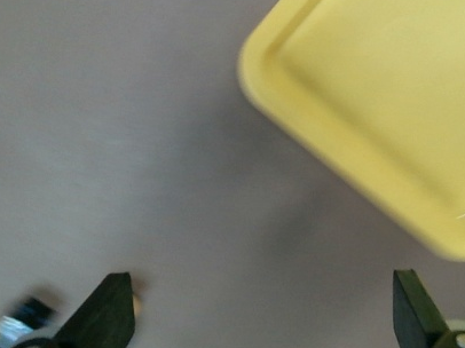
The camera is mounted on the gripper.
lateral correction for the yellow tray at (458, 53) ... right
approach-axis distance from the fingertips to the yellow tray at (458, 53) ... 17.2 centimetres
